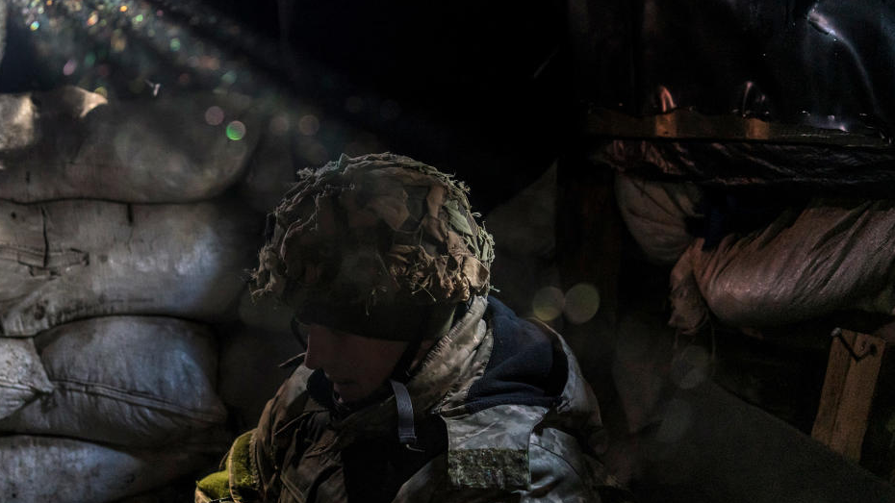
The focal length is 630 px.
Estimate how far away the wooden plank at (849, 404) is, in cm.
181.4
